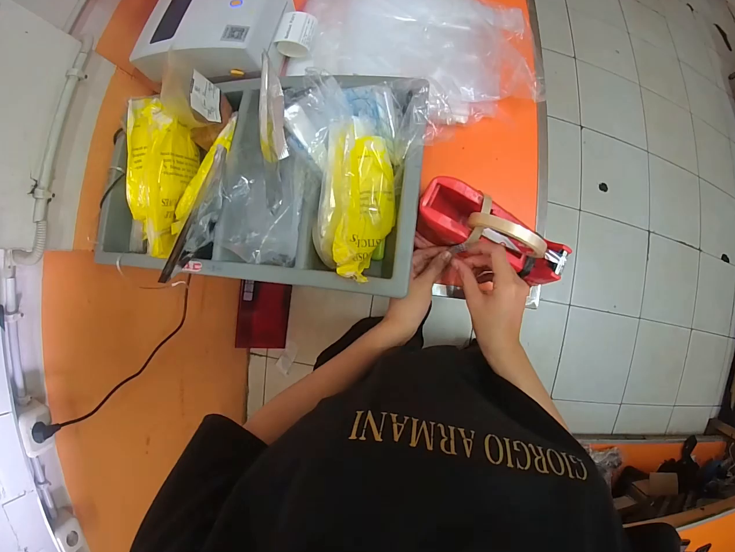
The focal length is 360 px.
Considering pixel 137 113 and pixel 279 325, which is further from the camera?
pixel 279 325

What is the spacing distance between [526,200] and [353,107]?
27.9cm

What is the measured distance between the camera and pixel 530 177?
19.03 inches

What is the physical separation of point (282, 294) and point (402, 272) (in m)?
1.102

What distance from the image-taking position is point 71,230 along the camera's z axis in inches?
16.12

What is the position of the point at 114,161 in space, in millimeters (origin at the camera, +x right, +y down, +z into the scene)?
(-420, -202, 464)

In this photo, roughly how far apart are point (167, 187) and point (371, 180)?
0.255m

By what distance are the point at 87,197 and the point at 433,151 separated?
0.556 metres

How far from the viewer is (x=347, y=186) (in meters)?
0.366

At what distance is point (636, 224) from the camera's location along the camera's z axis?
1.309m

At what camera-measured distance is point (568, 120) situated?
1.309 metres

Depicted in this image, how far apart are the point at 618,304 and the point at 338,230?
59.16 inches

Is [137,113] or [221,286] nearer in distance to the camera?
[137,113]

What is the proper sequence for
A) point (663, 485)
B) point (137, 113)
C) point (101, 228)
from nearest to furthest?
point (137, 113)
point (101, 228)
point (663, 485)

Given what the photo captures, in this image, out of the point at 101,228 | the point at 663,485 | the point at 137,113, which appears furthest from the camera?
the point at 663,485

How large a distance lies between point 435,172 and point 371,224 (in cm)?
14.7

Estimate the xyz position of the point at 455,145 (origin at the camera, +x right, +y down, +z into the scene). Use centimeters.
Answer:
(13.1, -19.7, 49.8)

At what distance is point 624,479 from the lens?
994mm

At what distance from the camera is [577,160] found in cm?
131.9

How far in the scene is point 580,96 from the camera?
1306 mm

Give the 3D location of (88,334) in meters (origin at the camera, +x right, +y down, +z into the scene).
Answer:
(-0.554, 0.102, 0.539)

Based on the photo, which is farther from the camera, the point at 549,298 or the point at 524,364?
the point at 549,298

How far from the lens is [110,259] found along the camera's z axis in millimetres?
477
